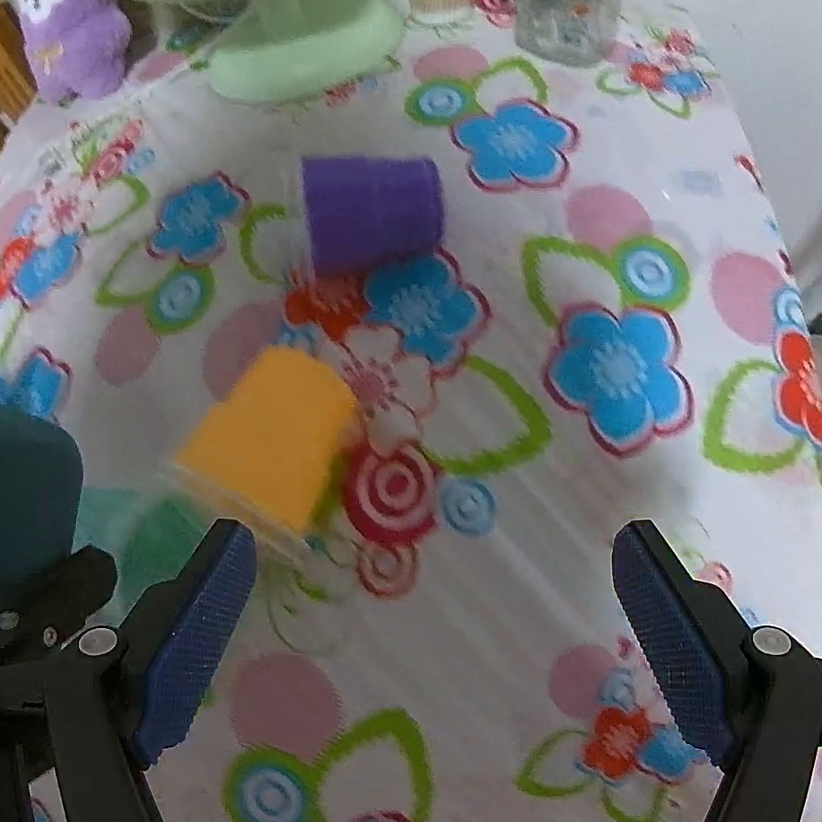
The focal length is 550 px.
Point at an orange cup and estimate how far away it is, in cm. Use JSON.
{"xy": [266, 438], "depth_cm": 21.9}
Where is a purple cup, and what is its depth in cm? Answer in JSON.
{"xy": [373, 209], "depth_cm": 26.5}
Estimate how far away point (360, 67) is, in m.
0.388
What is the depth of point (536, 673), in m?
0.224
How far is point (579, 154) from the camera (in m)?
0.337
